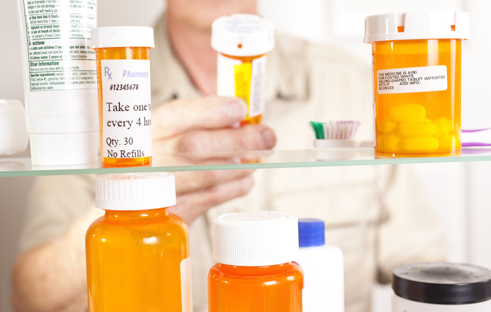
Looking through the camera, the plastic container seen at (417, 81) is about 323 mm away.
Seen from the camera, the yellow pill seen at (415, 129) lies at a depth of 326 mm.
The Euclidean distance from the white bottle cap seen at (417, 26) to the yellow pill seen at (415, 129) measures 51 mm.
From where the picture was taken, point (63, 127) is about 327 mm away.
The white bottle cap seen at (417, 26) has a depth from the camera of 321 mm.
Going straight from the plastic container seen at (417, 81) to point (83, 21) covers 172 mm.
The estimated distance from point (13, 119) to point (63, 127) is 55 mm.
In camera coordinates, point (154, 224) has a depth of 331 mm.
